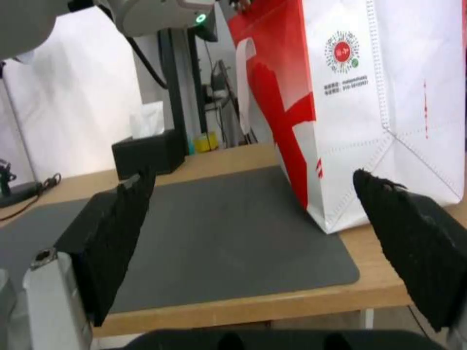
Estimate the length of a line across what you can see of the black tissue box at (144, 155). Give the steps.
True size ≈ 23.6 cm
Edge pixels: (115, 161), (184, 148)
Size in the image = sqrt((184 - 115)^2 + (161 - 148)^2) = 70 px
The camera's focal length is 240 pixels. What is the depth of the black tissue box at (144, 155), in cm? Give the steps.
Distance from the camera = focal length * true size / size in the image = 240 * 23.6 / 70 = 80.9 cm
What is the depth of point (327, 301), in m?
0.295
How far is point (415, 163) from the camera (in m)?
0.339
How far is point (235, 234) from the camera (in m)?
0.417
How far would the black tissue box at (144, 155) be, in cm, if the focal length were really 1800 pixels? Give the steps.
Distance from the camera = focal length * true size / size in the image = 1800 * 23.6 / 70 = 606.9 cm
